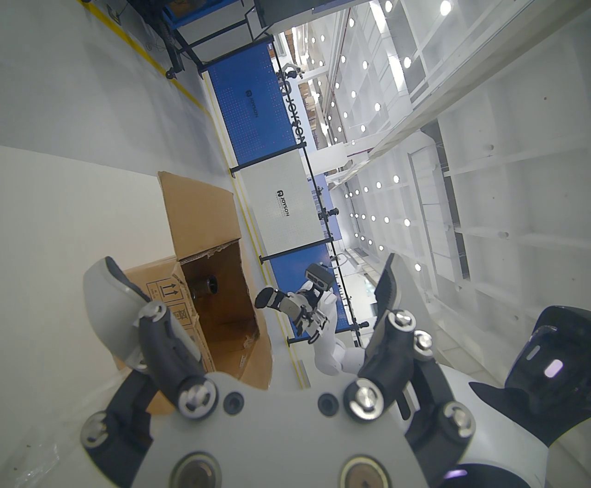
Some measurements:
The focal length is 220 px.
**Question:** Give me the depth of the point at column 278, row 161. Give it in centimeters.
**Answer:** 310.9cm

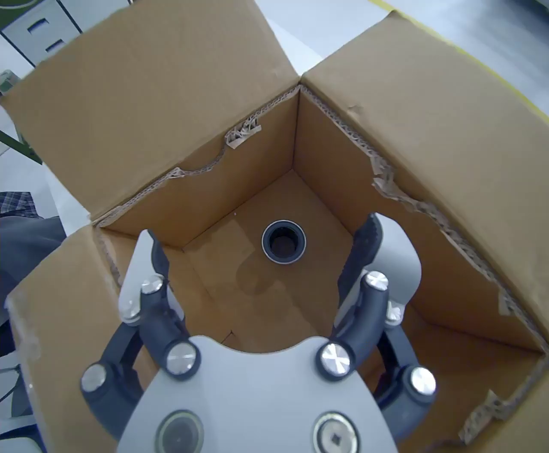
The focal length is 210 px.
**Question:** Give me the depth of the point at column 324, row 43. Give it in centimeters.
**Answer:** 121.4cm

